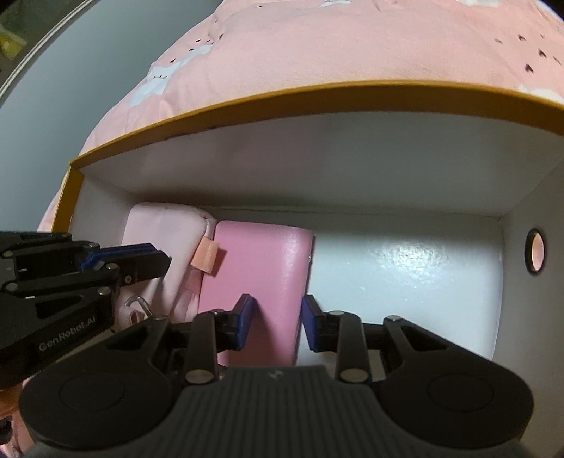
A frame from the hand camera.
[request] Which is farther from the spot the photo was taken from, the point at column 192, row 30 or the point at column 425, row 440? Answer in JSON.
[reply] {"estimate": "point at column 192, row 30"}
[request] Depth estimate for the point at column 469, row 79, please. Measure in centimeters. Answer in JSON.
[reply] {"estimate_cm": 12.6}
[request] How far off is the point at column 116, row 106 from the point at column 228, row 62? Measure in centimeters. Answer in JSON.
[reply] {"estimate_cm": 35.2}
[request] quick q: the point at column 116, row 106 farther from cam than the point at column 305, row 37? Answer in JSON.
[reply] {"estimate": true}
